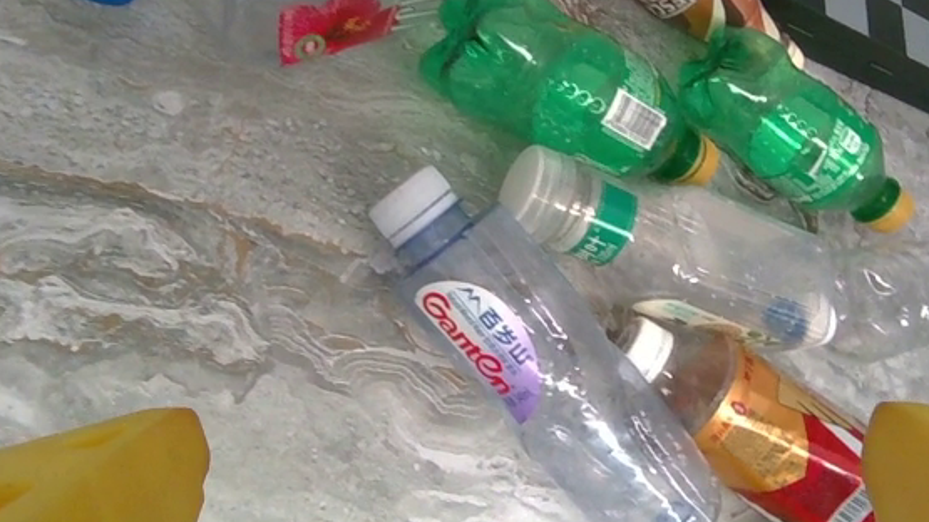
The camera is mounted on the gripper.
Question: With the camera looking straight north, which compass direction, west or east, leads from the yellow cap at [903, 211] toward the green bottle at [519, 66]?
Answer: West

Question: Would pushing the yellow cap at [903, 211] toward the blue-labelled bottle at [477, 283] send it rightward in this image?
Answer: No

